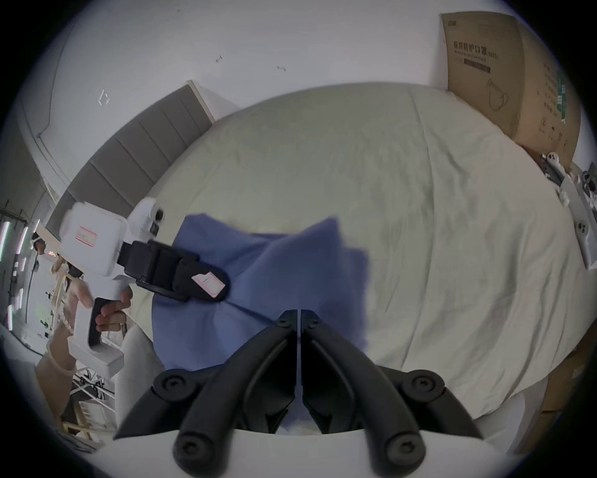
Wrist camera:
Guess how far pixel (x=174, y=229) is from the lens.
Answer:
334 mm
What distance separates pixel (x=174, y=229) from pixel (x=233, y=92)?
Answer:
1020 mm
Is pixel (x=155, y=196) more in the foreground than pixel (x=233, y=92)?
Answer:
Yep
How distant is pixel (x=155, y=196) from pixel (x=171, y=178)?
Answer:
94 mm
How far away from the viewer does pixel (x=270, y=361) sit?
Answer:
61 mm
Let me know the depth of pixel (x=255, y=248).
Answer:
218 mm
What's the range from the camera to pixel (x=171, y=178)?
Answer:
555 mm
